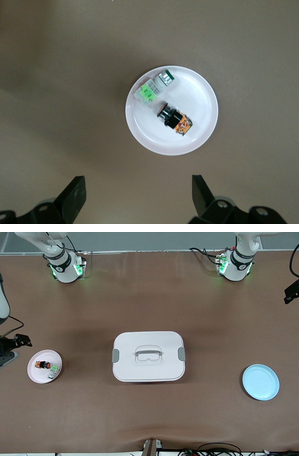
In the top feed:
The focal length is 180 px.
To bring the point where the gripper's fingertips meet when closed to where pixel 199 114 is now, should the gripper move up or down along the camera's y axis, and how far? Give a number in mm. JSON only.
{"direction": "up", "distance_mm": 57}

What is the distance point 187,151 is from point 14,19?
458 millimetres

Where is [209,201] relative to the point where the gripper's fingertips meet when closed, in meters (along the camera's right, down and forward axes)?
(0.048, -0.004, -0.051)

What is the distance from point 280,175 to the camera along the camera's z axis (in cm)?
38.1

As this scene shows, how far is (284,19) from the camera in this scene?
316mm

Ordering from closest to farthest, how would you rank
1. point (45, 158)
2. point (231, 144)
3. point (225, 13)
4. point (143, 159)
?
point (225, 13) < point (231, 144) < point (143, 159) < point (45, 158)

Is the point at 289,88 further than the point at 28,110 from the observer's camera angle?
No

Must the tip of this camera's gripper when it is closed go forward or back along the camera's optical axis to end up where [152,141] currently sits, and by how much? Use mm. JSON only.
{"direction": "forward", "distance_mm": 231}

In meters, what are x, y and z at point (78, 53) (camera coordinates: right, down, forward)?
(-0.151, -0.124, 0.376)

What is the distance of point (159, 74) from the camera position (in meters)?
0.353

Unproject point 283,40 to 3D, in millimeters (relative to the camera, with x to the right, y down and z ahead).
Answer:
(239, -132, 323)

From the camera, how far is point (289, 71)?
333 mm

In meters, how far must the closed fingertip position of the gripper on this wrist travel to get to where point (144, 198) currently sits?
0.312

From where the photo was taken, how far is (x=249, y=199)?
15.89 inches

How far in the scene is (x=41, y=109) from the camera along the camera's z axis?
0.417 m

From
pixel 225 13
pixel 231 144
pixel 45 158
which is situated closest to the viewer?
pixel 225 13

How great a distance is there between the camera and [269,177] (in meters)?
0.385

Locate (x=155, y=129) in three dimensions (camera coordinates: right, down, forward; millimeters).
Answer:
(11, 37, 393)

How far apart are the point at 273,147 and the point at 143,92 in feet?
0.960

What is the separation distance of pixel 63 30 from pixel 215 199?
1.326ft

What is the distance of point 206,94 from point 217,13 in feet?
0.489

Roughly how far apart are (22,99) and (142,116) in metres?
0.282

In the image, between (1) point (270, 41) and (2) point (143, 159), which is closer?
(1) point (270, 41)

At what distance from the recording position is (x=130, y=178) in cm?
43.0

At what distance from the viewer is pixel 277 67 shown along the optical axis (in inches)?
13.16

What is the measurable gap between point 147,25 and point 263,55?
22.4 cm

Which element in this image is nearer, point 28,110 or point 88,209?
point 28,110
